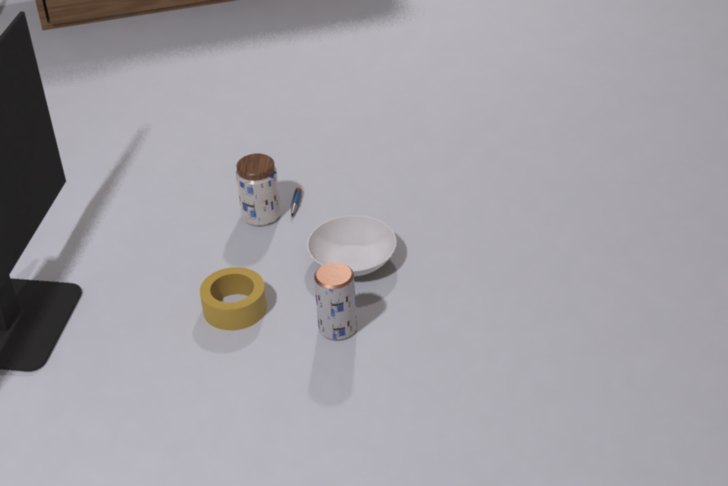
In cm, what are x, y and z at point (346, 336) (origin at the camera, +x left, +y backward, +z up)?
(3.0, -193.6, -15.8)

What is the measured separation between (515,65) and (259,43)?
2.018 feet

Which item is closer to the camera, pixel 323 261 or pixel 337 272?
pixel 337 272

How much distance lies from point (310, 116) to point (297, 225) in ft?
1.268

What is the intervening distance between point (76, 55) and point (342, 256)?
102.5 cm

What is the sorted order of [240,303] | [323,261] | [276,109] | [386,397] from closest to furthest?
1. [386,397]
2. [240,303]
3. [323,261]
4. [276,109]

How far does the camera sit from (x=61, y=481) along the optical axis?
1.724m

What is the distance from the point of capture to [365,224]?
84.09 inches

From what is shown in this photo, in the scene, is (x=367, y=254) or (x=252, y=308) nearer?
(x=252, y=308)

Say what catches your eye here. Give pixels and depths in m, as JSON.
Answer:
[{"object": "jar", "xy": [258, 189], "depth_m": 2.136}]

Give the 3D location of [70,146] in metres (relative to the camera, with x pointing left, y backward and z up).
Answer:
(0.625, -2.438, 0.206)

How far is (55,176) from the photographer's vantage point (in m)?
2.104

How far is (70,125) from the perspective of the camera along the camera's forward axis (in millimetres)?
2501

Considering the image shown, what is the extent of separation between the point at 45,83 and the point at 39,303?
79.7 cm

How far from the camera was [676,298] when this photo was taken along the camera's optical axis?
1989mm

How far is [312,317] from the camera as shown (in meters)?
1.988

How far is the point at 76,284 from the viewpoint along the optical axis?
206.6cm

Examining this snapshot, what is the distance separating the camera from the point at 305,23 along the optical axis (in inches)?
111.31
